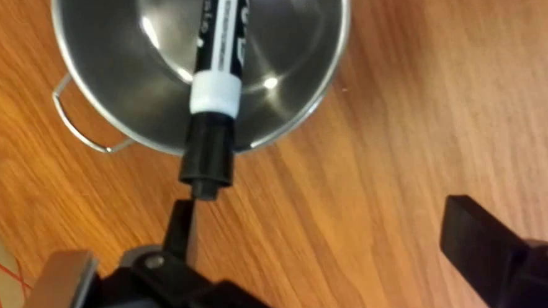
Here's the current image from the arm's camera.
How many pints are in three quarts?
There are six pints in three quarts.

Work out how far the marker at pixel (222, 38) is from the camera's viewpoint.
15.7 centimeters

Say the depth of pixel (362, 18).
20.7 centimeters

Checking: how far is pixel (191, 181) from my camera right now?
14.9 centimeters

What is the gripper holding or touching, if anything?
It seems to be touching a marker's end

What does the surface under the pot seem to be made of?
Wood, or something wood-look

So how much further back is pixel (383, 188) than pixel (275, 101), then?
6.0 centimeters

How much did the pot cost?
I can't tell from the photo how much the pot cost.

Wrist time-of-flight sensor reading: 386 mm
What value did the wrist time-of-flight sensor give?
The wrist time-of-flight sensor read 386 mm.

